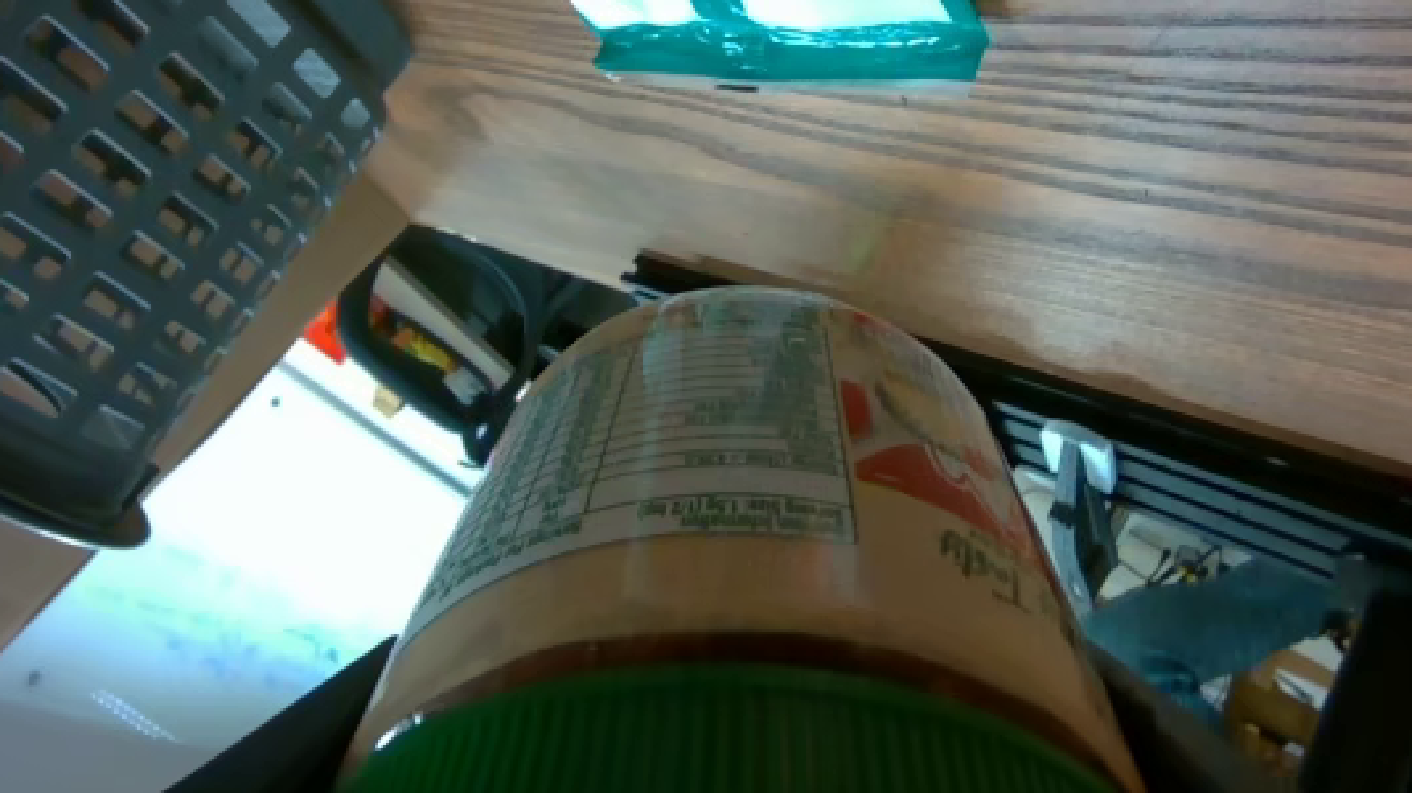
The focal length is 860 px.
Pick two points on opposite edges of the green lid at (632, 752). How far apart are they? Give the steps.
True size ≈ 4.9 cm
Edge pixels: (379, 752), (1056, 752)
Size in the image = 1056 − 379 = 677 px
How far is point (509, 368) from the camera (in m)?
2.12
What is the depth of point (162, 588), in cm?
234.4
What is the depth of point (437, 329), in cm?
201.2
